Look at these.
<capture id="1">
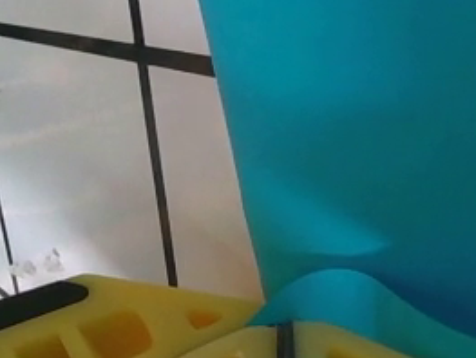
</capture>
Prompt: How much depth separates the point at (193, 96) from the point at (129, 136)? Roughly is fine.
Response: 2 centimetres

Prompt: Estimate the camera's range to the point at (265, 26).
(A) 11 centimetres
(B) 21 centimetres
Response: (A)

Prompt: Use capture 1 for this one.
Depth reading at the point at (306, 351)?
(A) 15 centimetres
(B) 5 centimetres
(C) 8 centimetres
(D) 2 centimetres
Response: (C)

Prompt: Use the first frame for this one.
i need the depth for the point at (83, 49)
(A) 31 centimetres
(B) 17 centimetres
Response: (B)

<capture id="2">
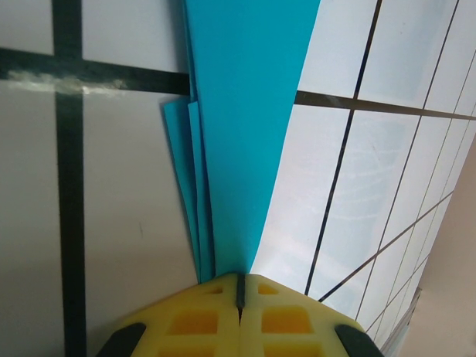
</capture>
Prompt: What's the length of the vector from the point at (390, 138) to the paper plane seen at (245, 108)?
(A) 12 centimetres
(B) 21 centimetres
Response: (A)

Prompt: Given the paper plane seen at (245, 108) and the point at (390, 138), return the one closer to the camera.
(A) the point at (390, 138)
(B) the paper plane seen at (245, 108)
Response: (B)

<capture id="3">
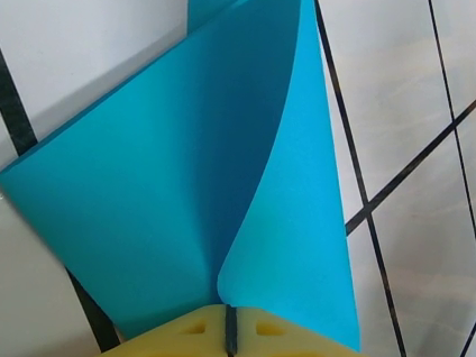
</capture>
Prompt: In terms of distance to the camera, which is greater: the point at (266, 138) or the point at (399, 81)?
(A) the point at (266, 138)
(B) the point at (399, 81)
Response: (B)

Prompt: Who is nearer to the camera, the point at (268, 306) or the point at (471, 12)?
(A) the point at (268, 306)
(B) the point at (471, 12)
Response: (A)

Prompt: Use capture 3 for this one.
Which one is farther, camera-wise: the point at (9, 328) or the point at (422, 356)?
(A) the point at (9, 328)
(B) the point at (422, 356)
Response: (B)

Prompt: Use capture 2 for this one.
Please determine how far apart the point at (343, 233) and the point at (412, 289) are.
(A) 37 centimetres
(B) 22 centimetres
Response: (A)

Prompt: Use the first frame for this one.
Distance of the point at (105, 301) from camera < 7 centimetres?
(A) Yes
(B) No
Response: (B)

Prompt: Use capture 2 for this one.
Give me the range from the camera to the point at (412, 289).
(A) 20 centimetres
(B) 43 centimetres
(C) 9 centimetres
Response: (B)

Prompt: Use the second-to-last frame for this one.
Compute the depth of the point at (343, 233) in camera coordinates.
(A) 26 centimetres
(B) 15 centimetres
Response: (B)

